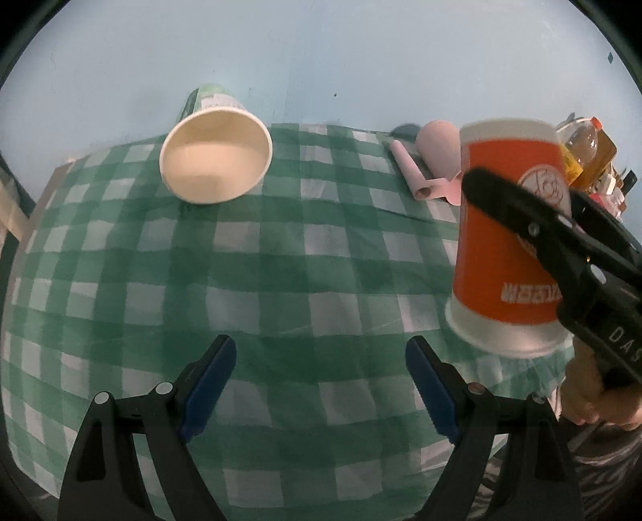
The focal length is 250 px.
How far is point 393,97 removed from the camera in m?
0.252

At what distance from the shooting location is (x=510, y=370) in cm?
17.4

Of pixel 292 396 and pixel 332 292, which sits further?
pixel 332 292

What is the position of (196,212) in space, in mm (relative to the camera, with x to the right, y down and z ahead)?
(-102, -48, 184)

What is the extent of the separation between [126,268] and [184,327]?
7.2 centimetres

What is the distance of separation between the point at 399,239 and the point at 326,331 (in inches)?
4.30

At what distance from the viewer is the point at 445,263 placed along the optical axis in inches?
8.40

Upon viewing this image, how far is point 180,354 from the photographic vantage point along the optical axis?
0.133m

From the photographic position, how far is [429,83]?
0.230 m

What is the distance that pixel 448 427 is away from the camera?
0.202 feet

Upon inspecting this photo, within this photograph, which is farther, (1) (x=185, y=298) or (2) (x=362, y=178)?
(2) (x=362, y=178)

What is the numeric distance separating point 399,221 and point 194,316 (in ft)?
0.633

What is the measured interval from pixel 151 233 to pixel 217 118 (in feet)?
0.343

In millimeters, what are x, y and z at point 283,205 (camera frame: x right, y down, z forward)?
(-31, -55, 205)

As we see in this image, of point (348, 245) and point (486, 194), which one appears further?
point (348, 245)

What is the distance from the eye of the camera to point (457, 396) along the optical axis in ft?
0.218

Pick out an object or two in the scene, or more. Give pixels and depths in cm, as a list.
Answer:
- green paper cup (217, 154): 19.2 cm
- orange cup (510, 237): 8.0 cm
- pink stick (409, 172): 24.7 cm
- pink mug (437, 154): 24.0 cm
- checked cloth (281, 261): 18.0 cm

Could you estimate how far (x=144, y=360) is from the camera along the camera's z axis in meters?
0.124
